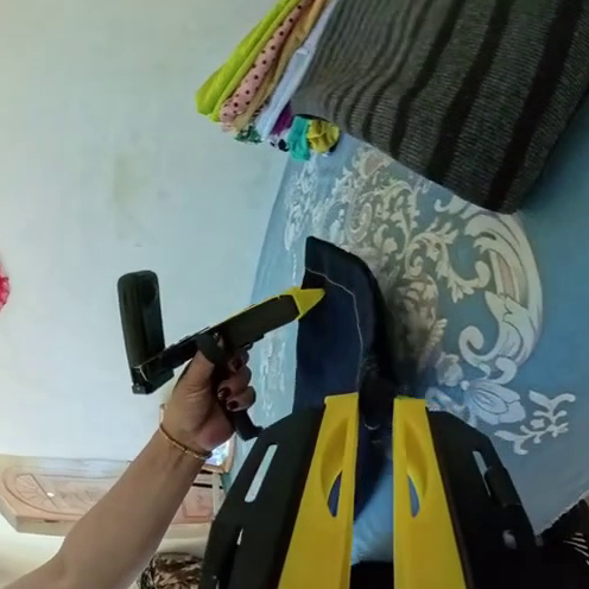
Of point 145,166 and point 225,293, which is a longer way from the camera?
point 225,293
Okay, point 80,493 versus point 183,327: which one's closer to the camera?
point 183,327
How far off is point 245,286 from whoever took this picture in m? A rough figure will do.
1.18m
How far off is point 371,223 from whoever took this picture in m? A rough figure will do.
0.35m
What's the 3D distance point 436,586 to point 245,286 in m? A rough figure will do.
1.15m
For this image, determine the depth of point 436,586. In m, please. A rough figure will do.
0.04m
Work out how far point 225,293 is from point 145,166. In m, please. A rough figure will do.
0.49m
